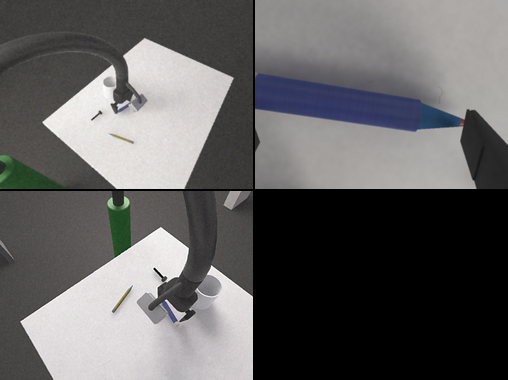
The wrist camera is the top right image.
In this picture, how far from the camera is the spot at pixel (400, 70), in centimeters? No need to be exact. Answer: 11 cm
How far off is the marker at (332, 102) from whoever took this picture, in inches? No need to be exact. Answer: 4 in
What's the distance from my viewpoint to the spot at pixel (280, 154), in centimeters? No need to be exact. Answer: 13 cm
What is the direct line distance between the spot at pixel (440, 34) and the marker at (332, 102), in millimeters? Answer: 48 mm
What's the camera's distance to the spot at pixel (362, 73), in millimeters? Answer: 112 mm
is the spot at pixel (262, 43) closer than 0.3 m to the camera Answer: yes
